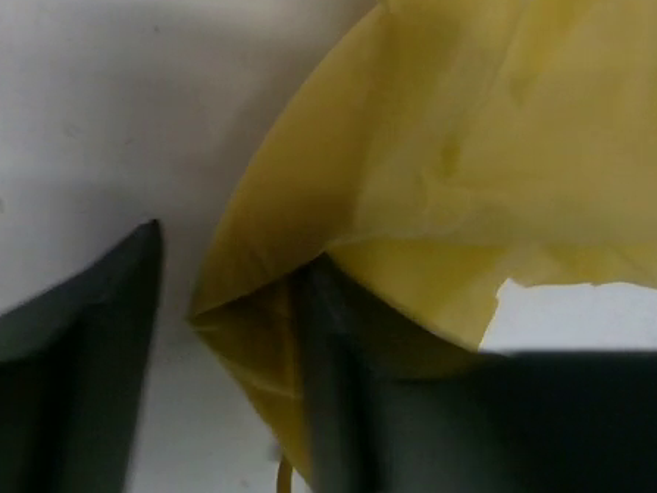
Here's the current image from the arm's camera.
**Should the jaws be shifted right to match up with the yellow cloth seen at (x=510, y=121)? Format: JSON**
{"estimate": true}

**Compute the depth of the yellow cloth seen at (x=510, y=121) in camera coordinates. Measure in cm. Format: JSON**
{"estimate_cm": 17.0}

